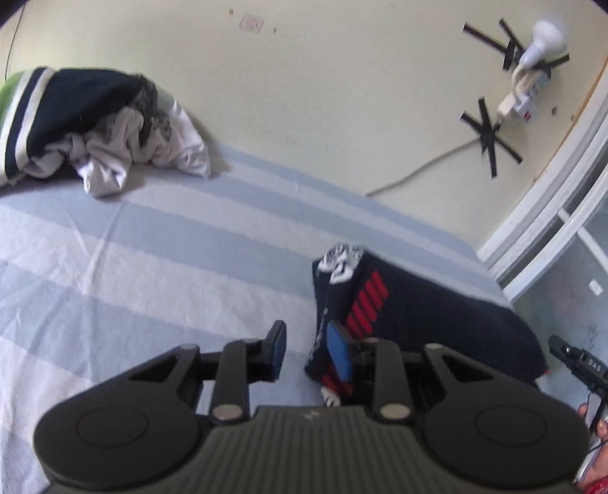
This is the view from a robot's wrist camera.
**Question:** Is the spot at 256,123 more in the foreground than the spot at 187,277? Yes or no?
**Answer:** No

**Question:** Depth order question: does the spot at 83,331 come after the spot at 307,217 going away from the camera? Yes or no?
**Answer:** No

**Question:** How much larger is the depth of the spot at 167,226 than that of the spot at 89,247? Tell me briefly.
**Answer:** The spot at 167,226 sits 6.0 cm further back.

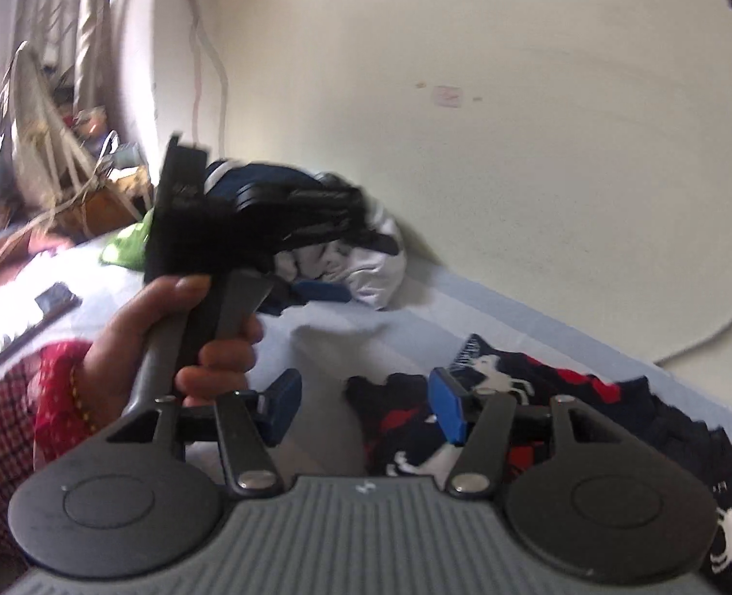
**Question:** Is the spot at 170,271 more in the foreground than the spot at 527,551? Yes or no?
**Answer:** No

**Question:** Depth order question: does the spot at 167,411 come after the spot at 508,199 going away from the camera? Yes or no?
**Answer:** No

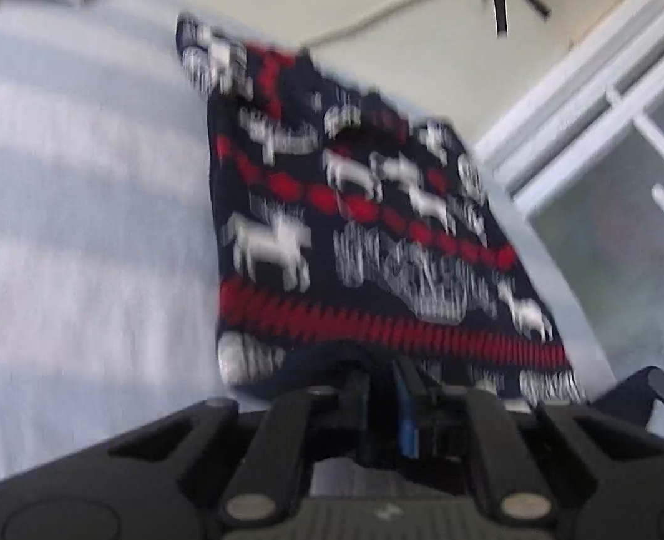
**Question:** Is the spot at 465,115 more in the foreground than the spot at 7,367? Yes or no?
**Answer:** No

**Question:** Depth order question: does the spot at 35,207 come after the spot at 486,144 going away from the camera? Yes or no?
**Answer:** No

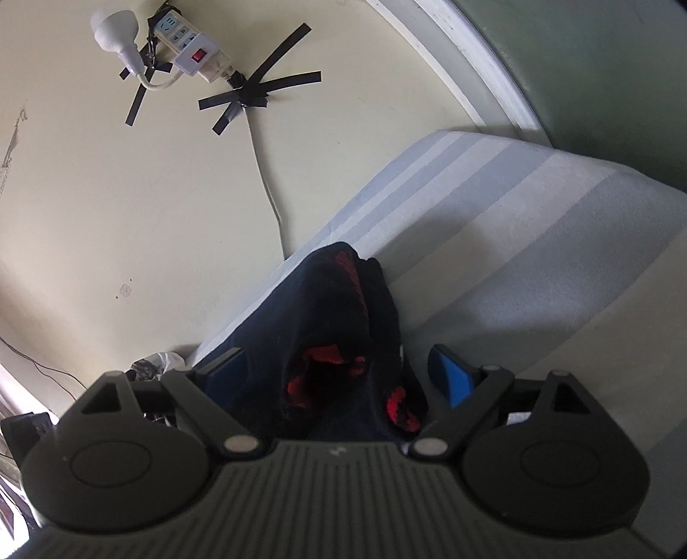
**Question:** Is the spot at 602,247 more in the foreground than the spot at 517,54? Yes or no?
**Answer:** Yes

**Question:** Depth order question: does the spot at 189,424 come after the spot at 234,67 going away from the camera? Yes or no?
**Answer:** No

